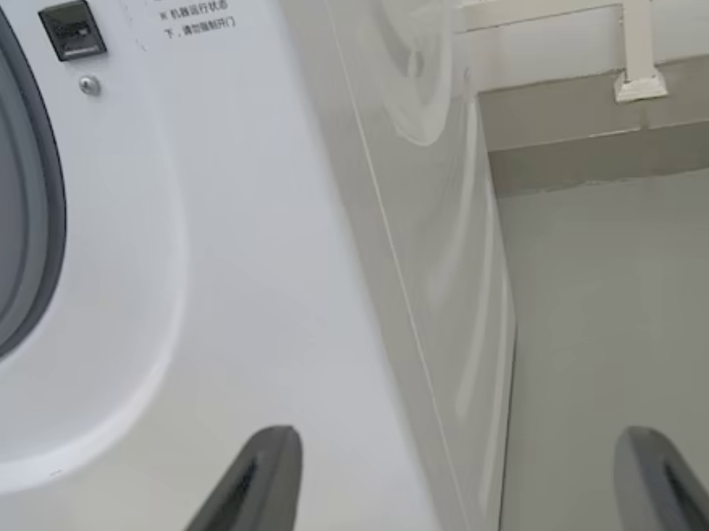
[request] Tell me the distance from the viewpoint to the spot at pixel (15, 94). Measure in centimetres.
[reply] 38.0 centimetres
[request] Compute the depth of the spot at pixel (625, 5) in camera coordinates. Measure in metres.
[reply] 1.189 metres
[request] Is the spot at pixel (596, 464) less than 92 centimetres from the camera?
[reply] yes
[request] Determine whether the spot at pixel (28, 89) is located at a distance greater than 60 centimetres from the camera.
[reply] no
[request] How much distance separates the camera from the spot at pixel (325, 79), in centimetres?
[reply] 35.4 centimetres
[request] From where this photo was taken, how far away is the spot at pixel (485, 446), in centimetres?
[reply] 62.5 centimetres
